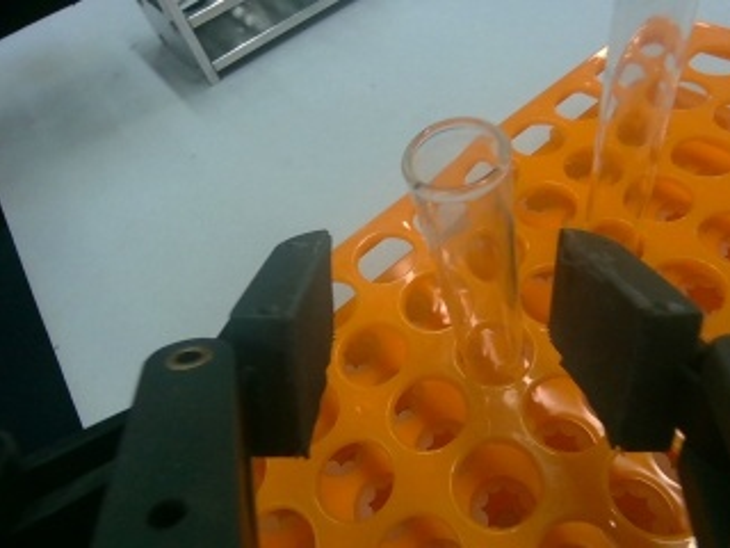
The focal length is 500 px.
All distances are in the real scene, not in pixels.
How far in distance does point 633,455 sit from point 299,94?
10.74 inches

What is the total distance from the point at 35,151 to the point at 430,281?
1.065 ft

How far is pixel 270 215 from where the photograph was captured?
24.9cm

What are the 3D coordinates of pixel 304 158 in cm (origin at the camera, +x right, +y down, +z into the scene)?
(-3.2, -6.2, 27.0)

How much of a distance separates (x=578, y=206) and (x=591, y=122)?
3.9 centimetres

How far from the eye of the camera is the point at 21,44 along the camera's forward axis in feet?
1.52

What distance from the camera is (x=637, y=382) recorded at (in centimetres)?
7.1

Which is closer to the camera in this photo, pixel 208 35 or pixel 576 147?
pixel 576 147

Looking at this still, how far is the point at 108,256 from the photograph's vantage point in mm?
263

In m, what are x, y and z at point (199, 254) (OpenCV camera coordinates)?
(-0.079, -0.009, 0.246)

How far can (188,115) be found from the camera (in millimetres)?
326

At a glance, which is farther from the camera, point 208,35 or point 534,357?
point 208,35

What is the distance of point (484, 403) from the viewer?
11.6 cm

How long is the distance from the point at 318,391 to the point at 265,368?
17 millimetres

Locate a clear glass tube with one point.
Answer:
(461, 250)

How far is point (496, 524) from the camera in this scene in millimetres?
106

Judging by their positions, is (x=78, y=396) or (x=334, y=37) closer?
(x=78, y=396)

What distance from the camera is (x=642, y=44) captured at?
0.09 meters
